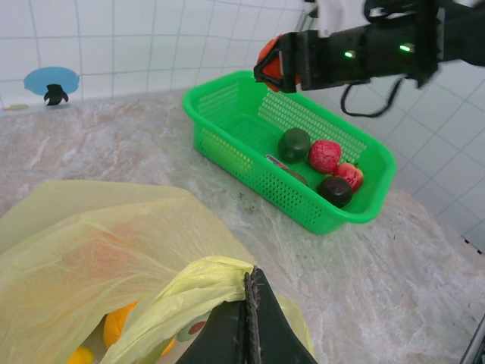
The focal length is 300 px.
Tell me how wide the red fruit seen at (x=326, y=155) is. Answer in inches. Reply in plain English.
A grasp on the red fruit seen at (x=326, y=155) requires a jaw opening of about 2.3 in.
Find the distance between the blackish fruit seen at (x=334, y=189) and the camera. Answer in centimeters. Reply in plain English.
From the lens, the blackish fruit seen at (x=334, y=189) is about 52.2 cm away.
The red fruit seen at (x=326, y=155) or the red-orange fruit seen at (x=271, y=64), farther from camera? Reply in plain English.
Given the red fruit seen at (x=326, y=155) and the red-orange fruit seen at (x=271, y=64), the farther one from the lens is the red fruit.
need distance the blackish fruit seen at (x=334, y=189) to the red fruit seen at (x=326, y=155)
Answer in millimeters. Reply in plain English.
The actual distance between the blackish fruit seen at (x=334, y=189) and the red fruit seen at (x=326, y=155) is close to 90 mm.
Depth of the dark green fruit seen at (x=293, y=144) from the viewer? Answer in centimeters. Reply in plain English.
The dark green fruit seen at (x=293, y=144) sits 58.5 cm from the camera.
